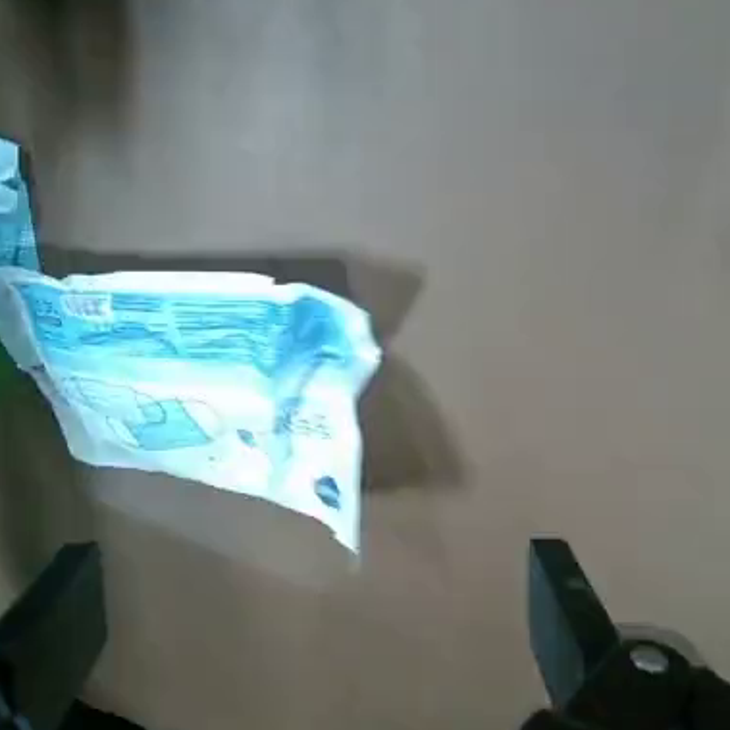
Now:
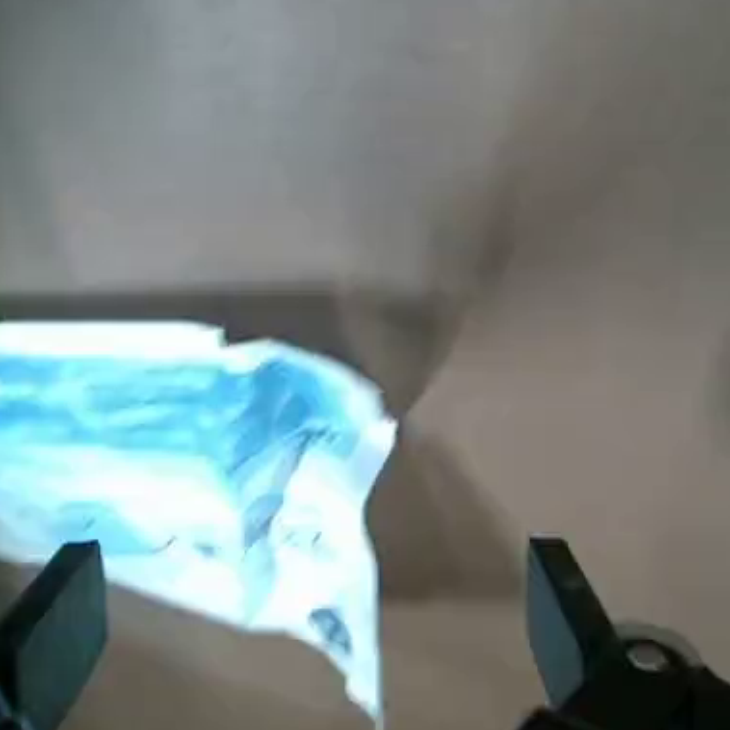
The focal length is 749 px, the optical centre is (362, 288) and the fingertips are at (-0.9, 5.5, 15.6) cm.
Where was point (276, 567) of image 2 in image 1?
[293, 448]
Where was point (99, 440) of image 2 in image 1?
[180, 354]
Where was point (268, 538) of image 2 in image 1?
[290, 426]
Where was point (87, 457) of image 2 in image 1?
[170, 367]
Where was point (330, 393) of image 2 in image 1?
[340, 321]
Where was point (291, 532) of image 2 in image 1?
[305, 422]
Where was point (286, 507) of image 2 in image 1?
[302, 405]
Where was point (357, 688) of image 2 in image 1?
[341, 537]
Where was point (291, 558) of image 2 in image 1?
[304, 440]
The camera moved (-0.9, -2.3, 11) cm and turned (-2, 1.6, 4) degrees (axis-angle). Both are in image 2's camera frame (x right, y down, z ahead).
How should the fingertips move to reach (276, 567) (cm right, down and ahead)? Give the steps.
In image 1: (293, 448)
Lens distortion: small
Corrected for the turn = (293, 448) rotated by (2, -1.6, -4) degrees = (283, 426)
Parallax in y = 426 - 567 = -141 px
Pixels from centre = 426 - 288 = 138 px
Depth = (focal length * move down - pixels from centre * move ahead) / parallax = (749 * (-2.3) - 138 * 11) / (-141) = (-1722.7 - 1518) / (-141) = -3240.7 / (-141) = 23.0 cm
Right of the camera = (x - centre x) * depth / focal length = (276 - 362) * 23.0 / 749 = -2.6 cm
Down from the camera = (y - centre y) * depth / focal length = (567 - 288) * 23.0 / 749 = 8.6 cm
Offset = (right, down, depth) - fingertips = (-2.6, 8.6, 23.0) - (-0.9, 5.5, 15.6) = (-1.7, 3.1, 7.4) cm
Would the fingertips close on that exact spot? no
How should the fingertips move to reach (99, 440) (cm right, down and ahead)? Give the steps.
In image 1: (180, 354)
Lens distortion: small
Corrected for the turn = (180, 354) rotated by (2, -1.6, -4) degrees = (162, 341)
Parallax in y = 341 - 440 = -99 px
Pixels from centre = 341 - 288 = 53 px
Depth = (focal length * move down - pixels from centre * move ahead) / parallax = (749 * (-2.3) - 53 * 11) / (-99) = (-1722.7 - 583) / (-99) = -2305.7 / (-99) = 23.3 cm
Right of the camera = (x - centre x) * depth / focal length = (99 - 362) * 23.3 / 749 = -8.2 cm
Down from the camera = (y - centre y) * depth / focal length = (440 - 288) * 23.3 / 749 = 4.7 cm
Offset = (right, down, depth) - fingertips = (-8.2, 4.7, 23.3) - (-0.9, 5.5, 15.6) = (-7.3, -0.8, 7.7) cm
Would the fingertips close on that exact spot? no
